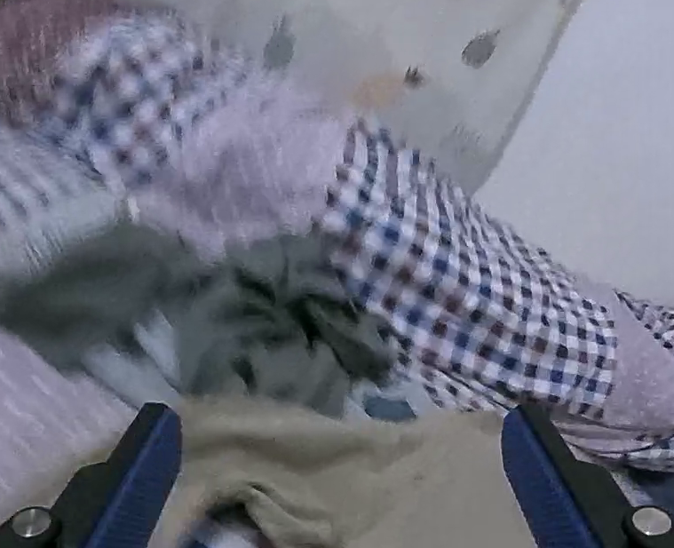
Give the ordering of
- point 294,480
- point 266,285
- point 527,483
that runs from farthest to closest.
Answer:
1. point 266,285
2. point 294,480
3. point 527,483

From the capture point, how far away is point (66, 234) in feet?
1.716

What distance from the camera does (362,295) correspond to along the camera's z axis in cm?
83.6

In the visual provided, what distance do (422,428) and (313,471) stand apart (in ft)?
0.523

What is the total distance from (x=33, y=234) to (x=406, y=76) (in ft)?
3.234

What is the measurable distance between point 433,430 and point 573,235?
0.974 metres

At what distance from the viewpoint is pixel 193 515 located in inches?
11.88

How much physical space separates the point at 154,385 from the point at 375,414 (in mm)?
251

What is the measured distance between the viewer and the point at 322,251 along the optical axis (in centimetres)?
70.1

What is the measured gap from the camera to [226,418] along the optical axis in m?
0.363

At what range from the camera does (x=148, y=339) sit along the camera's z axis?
1.388 feet

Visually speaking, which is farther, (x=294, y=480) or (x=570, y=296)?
(x=570, y=296)

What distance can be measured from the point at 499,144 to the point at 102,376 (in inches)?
44.80

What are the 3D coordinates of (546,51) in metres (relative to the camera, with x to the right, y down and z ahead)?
(0.521, -0.550, 1.214)

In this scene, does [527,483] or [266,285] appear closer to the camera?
[527,483]

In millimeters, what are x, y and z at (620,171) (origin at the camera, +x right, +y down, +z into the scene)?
(736, -264, 1275)

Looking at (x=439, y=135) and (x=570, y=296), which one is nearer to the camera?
(x=570, y=296)

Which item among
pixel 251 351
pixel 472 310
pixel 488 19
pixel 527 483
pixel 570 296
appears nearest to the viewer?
pixel 527 483

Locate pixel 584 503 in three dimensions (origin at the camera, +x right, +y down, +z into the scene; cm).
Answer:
(4.1, 3.8, 7.9)

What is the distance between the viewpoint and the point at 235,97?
2.773 feet

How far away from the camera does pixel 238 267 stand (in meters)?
0.536

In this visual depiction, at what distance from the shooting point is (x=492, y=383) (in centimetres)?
88.7

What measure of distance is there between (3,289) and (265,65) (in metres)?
1.008
